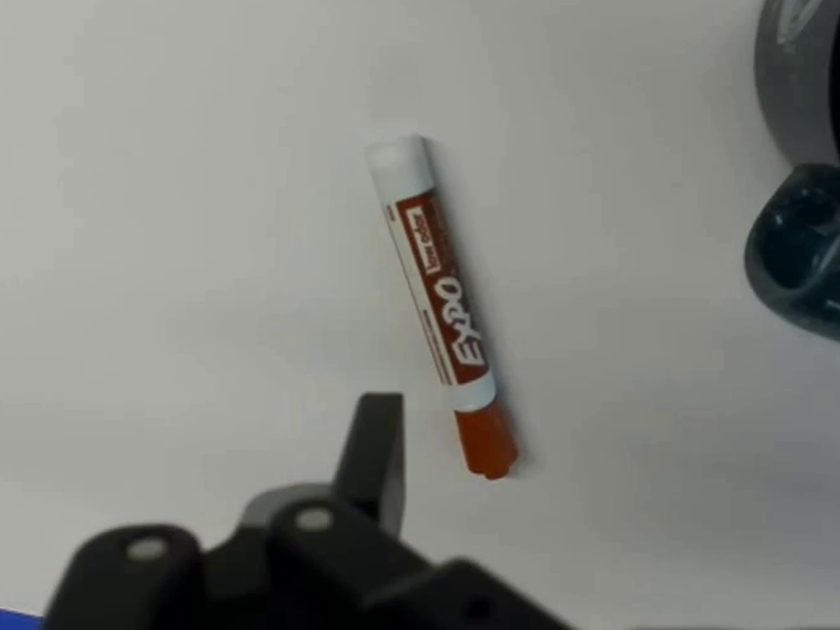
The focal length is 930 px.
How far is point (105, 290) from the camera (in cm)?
31.4
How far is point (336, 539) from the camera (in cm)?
11.1
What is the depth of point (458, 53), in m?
0.28
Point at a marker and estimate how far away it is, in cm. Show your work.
Pixel: (398, 159)
Edge pixels: (393, 142), (495, 479)
Span in pixels = √((495 - 393)² + (479 - 142)²) = 352 px
Actual span ≈ 11.6 cm
Distance = focal length × actual span / span in pixels = 930 × 11.6 / 352 = 30.6 cm
